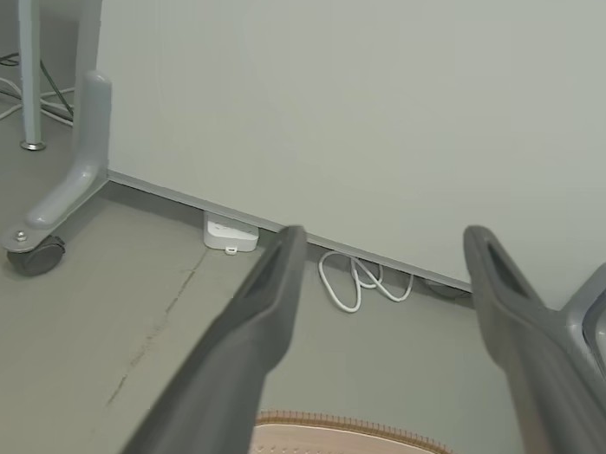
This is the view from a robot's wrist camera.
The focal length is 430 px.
the spot at (466, 381) camera depth: 73 cm
depth to the spot at (468, 364): 76 cm
the spot at (414, 332) to the spot at (583, 398) dist: 77 cm
the spot at (414, 332) farther than the spot at (392, 435) by: 33 cm
the spot at (9, 23) depth (from camera): 124 cm
range to the spot at (143, 121): 72 cm
lens-to-spot at (583, 398) distance: 5 cm
